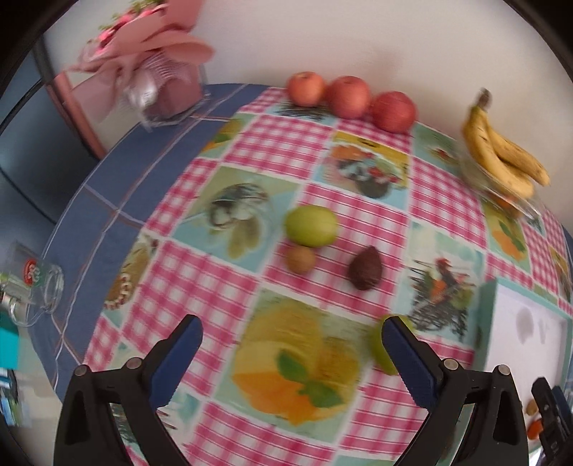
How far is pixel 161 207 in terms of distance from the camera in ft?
0.812

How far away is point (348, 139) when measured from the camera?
0.919 ft

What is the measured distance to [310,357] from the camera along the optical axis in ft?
0.571

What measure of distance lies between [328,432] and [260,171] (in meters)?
0.292

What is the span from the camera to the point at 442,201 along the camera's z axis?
23.1cm

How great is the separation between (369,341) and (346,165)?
206mm

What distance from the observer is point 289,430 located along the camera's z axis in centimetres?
14.5

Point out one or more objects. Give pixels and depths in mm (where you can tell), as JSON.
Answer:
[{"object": "green mango", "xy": [380, 346]}, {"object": "pink bouquet", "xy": [154, 61]}, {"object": "green apple", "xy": [311, 226], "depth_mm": 187}, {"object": "dark pointed fruit", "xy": [365, 269], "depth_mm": 176}, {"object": "glass mug", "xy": [36, 287]}, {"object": "small brown fruit", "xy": [301, 259], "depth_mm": 190}]

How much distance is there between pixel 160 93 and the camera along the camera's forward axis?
0.853ft

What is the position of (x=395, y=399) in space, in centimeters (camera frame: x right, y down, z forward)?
(9.6, 13.4, 15.2)

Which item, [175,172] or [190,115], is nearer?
[175,172]

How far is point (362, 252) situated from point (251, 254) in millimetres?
106

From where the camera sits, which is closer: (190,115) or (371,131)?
(371,131)

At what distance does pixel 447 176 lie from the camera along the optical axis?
10.15 inches

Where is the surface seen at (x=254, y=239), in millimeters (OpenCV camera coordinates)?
(-36, -13, 222)

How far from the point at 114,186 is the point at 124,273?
181 mm

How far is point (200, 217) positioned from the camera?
237mm

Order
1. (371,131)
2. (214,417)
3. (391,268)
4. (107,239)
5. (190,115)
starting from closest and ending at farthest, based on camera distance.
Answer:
1. (214,417)
2. (391,268)
3. (107,239)
4. (371,131)
5. (190,115)
